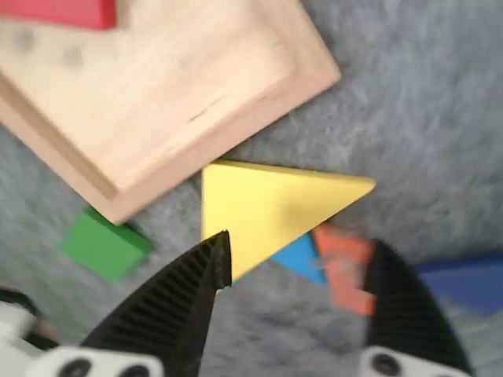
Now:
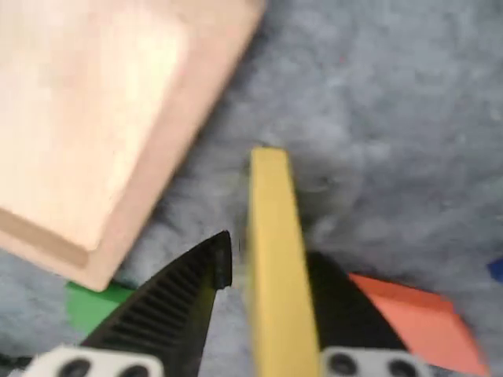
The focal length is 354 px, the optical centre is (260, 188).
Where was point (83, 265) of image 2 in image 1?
[109, 198]
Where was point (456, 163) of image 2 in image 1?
[403, 199]
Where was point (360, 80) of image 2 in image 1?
[371, 132]
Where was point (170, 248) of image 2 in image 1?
[187, 205]
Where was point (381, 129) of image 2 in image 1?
[370, 165]
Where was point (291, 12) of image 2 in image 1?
[350, 81]
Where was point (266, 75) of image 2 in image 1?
[319, 109]
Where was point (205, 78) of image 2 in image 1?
[288, 99]
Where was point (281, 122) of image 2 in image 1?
[314, 140]
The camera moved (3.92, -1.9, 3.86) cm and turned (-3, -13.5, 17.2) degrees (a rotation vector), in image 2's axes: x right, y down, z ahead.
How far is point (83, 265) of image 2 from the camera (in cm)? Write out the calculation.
Same point in image 1: (109, 198)
Lens distortion: small
With the camera's turn undone = (109, 198) rotated by (3, 13.5, -17.2) degrees = (205, 209)
Shift in x = 205 - 83 = 122 px
Pixels from centre = 205 - 260 = -55 px
Depth = (focal length * move right - pixels from centre * move ahead) / shift = (354 * 3.92 - (-55) * 3.86) / 122 = (1387.68 - (-212.3)) / 122 = 1599.98 / 122 = 13.1 cm
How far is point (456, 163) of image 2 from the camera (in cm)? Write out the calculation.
Same point in image 1: (403, 199)
Lens distortion: small
With the camera's turn undone = (403, 199) rotated by (3, 13.5, -17.2) degrees = (505, 118)
Shift in x = 505 - 456 = 49 px
Pixels from centre = 505 - 260 = 245 px
Depth = (focal length * move right - pixels from centre * move ahead) / shift = (354 * 3.92 - 245 * 3.86) / 49 = (1387.68 - 945.7) / 49 = 441.98 / 49 = 9.0 cm
